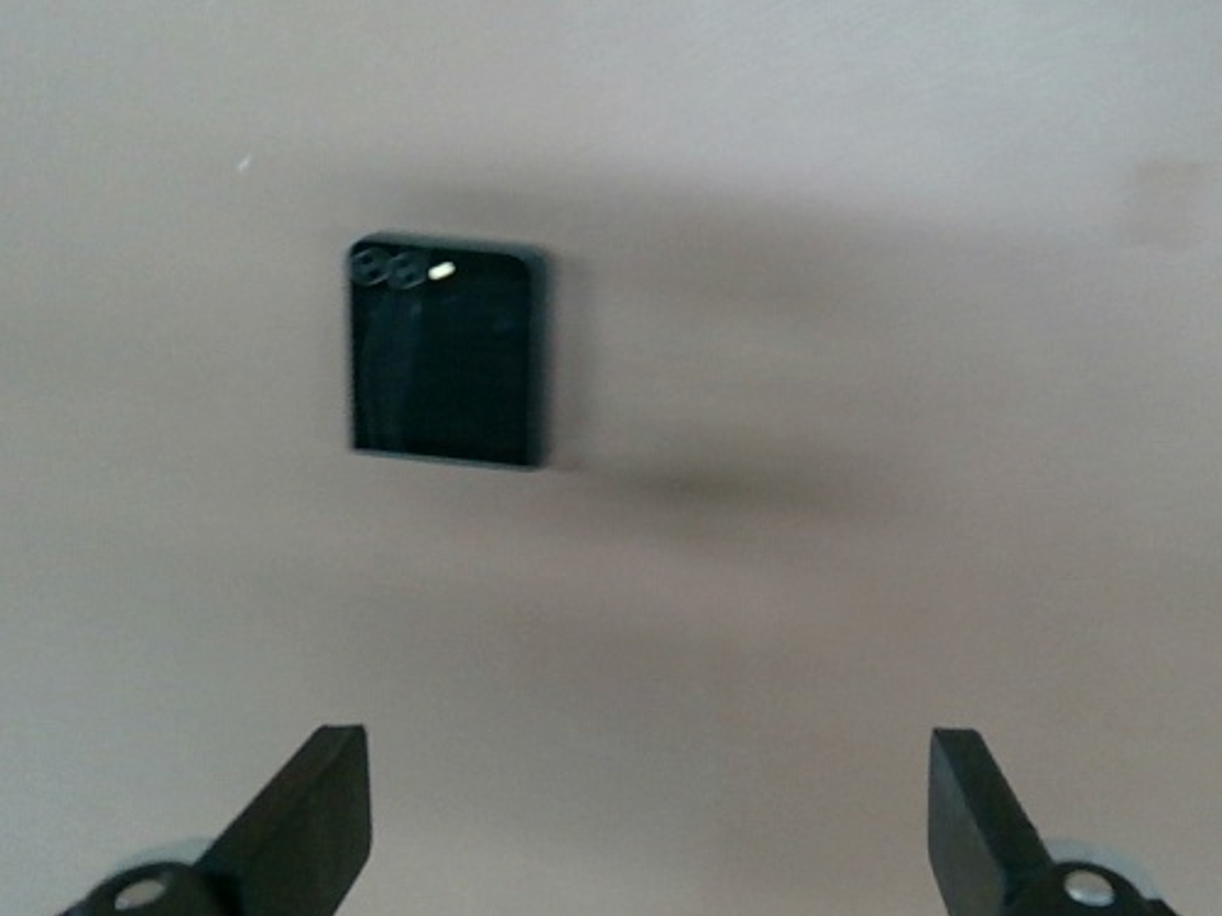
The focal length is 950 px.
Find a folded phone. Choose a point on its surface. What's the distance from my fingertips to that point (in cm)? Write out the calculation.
Where the fingertips would meet: pixel (650, 749), depth ~ 16.4 cm
Folded phone: pixel (451, 351), depth ~ 34.2 cm
Forward = object depth - fingertip depth = 34.2 - 16.4 = 17.8 cm
Right of the fingertips ~ -8.3 cm
Down from the fingertips ~ -7.6 cm
Distance = sqrt(forward**2 + right**2 + down**2) = sqrt(17.8**2 + (-8.3)**2 + (-7.6)**2) = 21.1 cm
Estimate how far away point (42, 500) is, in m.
0.387
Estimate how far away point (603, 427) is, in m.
0.360
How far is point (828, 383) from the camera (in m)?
0.347
